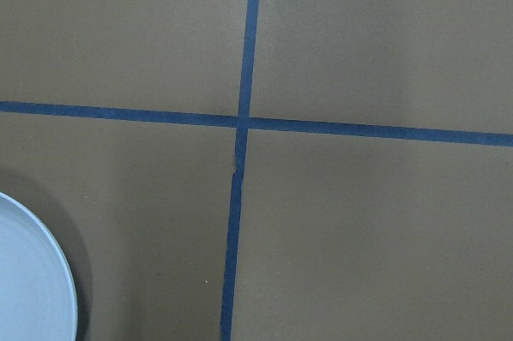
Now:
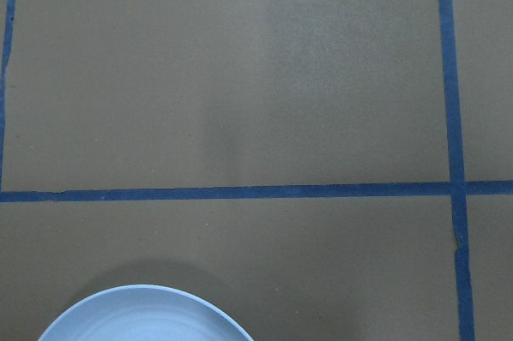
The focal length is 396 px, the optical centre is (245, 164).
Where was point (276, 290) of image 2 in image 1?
[85, 197]
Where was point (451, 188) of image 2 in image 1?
[237, 121]
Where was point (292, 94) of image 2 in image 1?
[118, 26]
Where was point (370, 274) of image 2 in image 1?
[164, 188]
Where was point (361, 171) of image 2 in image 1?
[168, 101]
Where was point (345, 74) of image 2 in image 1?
[165, 14]
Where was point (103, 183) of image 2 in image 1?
out of view
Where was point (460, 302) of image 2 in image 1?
[231, 215]
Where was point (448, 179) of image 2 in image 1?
[236, 114]
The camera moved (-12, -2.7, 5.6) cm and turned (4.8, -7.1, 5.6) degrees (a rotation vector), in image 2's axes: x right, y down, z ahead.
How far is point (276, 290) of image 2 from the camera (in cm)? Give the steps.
Match in image 1: (85, 197)
Lens distortion: small
Corrected for the turn = (85, 197) rotated by (-4.8, 7.1, -5.6) degrees = (143, 241)
Shift in x = 143 - 276 = -133 px
Pixels from centre = 143 - 245 = -102 px
Depth = (focal length * move right - pixels from centre * move ahead) / shift = (396 * (-12) - (-102) * 5.6) / (-133) = (-4752 - (-571.2)) / (-133) = -4180.8 / (-133) = 31.4 cm
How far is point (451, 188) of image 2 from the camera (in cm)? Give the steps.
Match in image 1: (237, 121)
Lens distortion: small
Corrected for the turn = (237, 121) rotated by (-4.8, 7.1, -5.6) degrees = (284, 153)
Shift in x = 284 - 451 = -167 px
Pixels from centre = 284 - 245 = 39 px
Depth = (focal length * move right - pixels from centre * move ahead) / shift = (396 * (-12) - 39 * 5.6) / (-167) = (-4752 - 218.4) / (-167) = -4970.4 / (-167) = 29.8 cm
